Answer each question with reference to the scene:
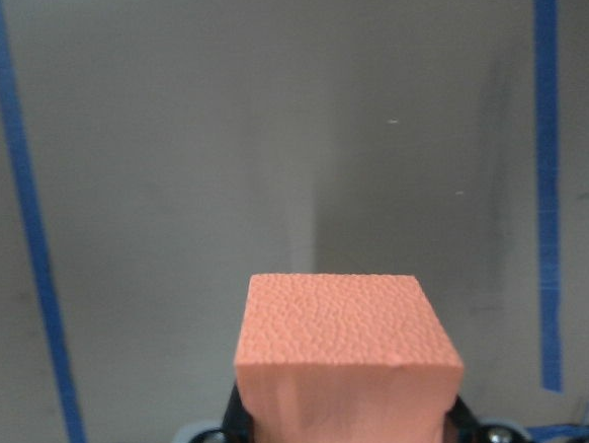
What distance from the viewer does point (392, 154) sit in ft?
0.704

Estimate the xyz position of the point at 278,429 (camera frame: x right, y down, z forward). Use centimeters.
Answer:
(-0.4, 5.4, 12.1)

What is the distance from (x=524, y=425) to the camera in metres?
0.234

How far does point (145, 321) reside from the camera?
0.235 m

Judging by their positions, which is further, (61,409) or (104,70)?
(61,409)

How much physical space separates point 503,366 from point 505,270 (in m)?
0.049

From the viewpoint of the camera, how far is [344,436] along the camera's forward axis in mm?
123

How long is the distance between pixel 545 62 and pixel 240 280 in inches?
6.70

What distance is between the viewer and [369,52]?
207mm

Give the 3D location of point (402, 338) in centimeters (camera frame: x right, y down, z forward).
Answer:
(2.9, 3.2, 12.8)

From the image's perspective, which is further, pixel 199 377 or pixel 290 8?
pixel 199 377

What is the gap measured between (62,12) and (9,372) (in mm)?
179

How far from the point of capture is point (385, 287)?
157 mm

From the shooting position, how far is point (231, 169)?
0.720 ft

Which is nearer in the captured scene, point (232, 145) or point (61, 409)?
point (232, 145)

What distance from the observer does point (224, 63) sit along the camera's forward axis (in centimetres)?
21.1

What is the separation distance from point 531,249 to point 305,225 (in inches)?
4.22

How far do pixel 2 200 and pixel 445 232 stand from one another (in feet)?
0.696

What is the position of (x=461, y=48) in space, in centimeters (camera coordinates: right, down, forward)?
(7.3, -7.6, 20.5)

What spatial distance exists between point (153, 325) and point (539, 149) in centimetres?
20.2

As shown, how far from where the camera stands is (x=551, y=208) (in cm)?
21.5
